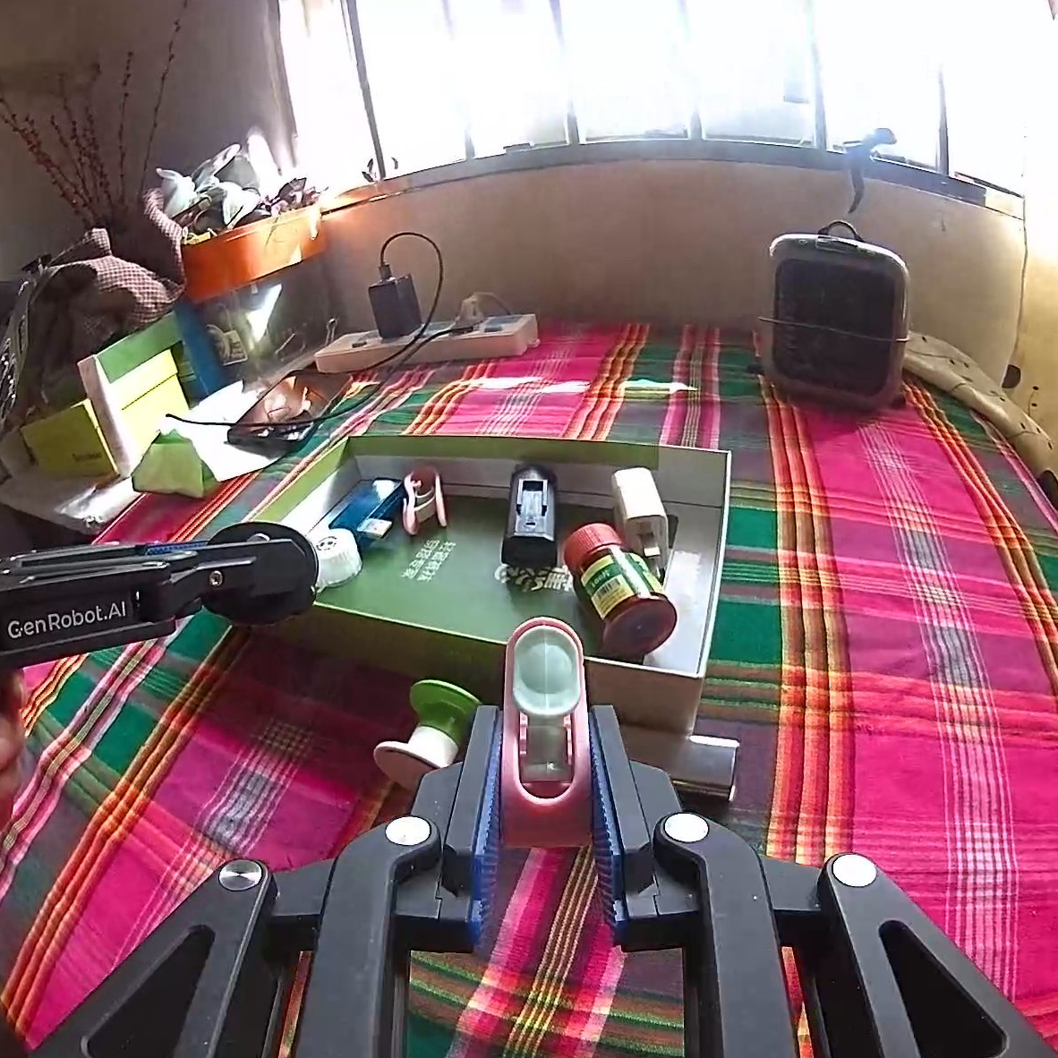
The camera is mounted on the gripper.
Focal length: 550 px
If the camera had to face the plaid cloth at [926, 686] squarely, which way would it rotate, right or left? Answer: Right.
Suppose I mirror this picture across its vertical axis. Would the plaid cloth at [926, 686] then appear on the right or left? Answer: Left.
